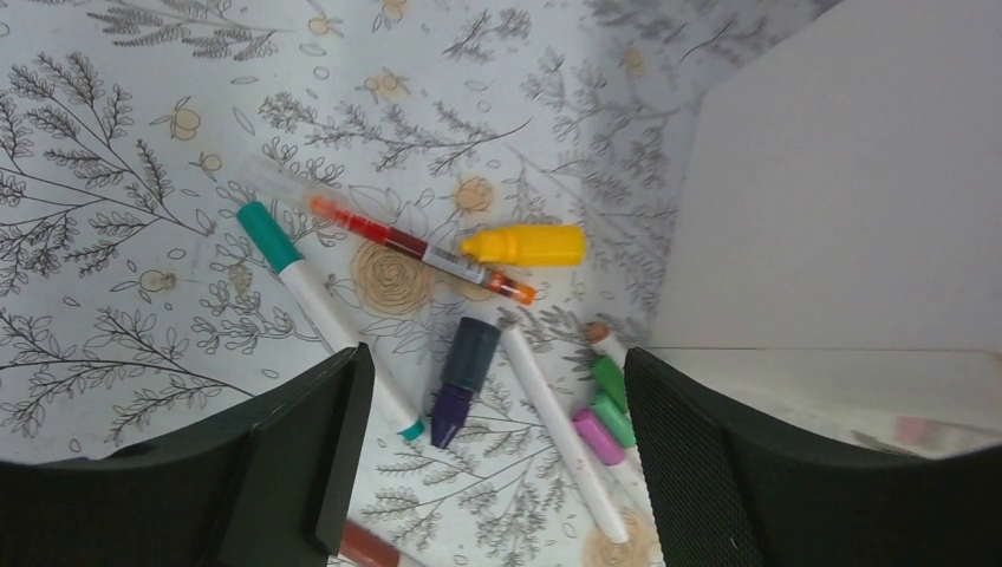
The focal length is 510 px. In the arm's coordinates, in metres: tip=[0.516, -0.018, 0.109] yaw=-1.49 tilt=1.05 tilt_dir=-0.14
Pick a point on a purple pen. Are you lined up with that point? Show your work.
Purple pen: pixel (474, 341)
Where the gripper would land if it went straight down: (428, 354)
Gap right in the picture: about 0.018 m
Gap up in the picture: about 0.006 m
Picture right, in the arm's axes = (cos(yaw), sin(yaw)) = (cos(-1.49), sin(-1.49)) = (0.081, -0.997)
Picture up, in the arm's axes = (-sin(yaw), cos(yaw)) = (0.997, 0.081)
Move = gap right * picture right + gap up * picture up = 0.018 * (0.081, -0.997) + 0.006 * (0.997, 0.081) = (0.007, -0.017) m
New position = tip + move = (0.516, -0.018) + (0.007, -0.017) = (0.523, -0.035) m
Length of the move = sqrt(0.007^2 + (-0.017)^2) = 0.018 m
Lined up (within 0.02 m)? 0.018 < 0.02, so yes
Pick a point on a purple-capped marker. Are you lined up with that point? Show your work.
Purple-capped marker: pixel (593, 431)
Where the gripper would land if it went straight down: (428, 354)
Gap right in the picture: about 0.083 m
Gap up in the picture: about -0.038 m
Picture right, in the arm's axes = (cos(yaw), sin(yaw)) = (cos(-1.49), sin(-1.49)) = (0.081, -0.997)
Picture up, in the arm's axes = (-sin(yaw), cos(yaw)) = (0.997, 0.081)
Move = gap right * picture right + gap up * picture up = 0.083 * (0.081, -0.997) + (-0.038) * (0.997, 0.081) = (-0.031, -0.086) m
New position = tip + move = (0.516, -0.018) + (-0.031, -0.086) = (0.485, -0.104) m
Length of the move = sqrt((-0.031)^2 + (-0.086)^2) = 0.091 m
Lined up (within 0.02 m)? 0.091 >= 0.02, so no
